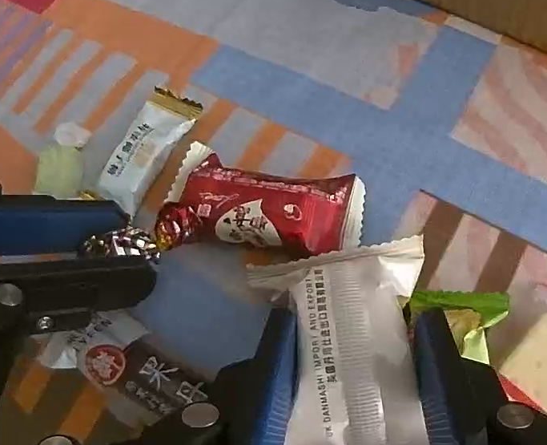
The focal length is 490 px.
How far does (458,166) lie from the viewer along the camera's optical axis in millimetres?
160

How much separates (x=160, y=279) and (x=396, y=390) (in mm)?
89

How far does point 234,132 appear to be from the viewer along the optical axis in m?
0.183

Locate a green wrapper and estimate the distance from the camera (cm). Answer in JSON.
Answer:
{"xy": [461, 315], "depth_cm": 12.8}

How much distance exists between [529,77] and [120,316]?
17.5 cm

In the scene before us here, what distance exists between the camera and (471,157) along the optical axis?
16.1cm

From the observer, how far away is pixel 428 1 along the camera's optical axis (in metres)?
0.191

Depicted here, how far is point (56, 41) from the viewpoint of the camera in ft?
0.756

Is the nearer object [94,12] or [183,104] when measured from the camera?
[183,104]

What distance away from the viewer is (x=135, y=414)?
14.6 cm

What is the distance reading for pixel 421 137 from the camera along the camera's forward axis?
168 mm

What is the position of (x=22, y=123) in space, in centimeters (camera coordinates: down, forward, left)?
(-4.4, 21.0, 12.0)

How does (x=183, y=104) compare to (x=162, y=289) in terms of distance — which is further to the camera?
(x=183, y=104)

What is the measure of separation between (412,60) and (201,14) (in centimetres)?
10.1

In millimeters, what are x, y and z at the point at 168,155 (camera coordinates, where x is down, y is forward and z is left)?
(-25, 184, 40)

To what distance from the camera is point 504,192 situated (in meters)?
0.153

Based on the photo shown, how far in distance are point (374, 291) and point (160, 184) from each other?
0.094 metres

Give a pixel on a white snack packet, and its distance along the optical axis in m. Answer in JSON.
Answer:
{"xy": [349, 375], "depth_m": 0.111}

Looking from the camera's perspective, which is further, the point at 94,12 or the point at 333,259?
the point at 94,12
